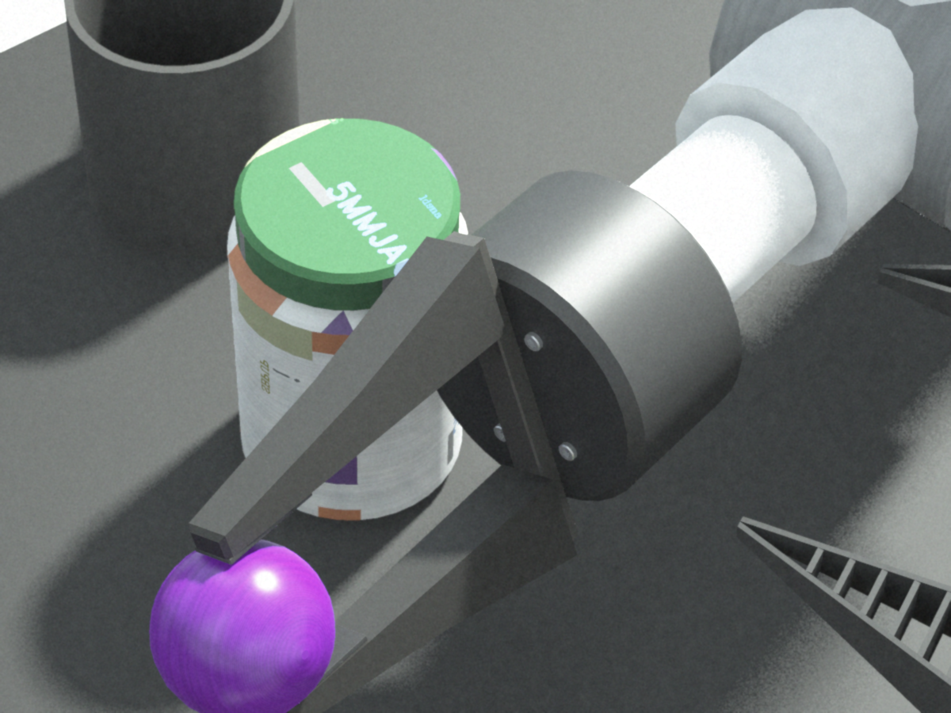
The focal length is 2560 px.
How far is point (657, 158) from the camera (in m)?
0.870
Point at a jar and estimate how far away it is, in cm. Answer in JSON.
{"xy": [323, 278], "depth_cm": 68.5}
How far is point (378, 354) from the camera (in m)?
0.602
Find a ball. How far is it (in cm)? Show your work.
Location: (242, 631)
Opposite edges: (150, 626), (334, 626)
Apparent size = 334 - 150 = 184 px
Actual size: about 4.2 cm
Distance = focal length * actual size / apparent size = 2560 * 4.2 / 184 = 58.4 cm
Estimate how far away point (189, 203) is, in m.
0.816
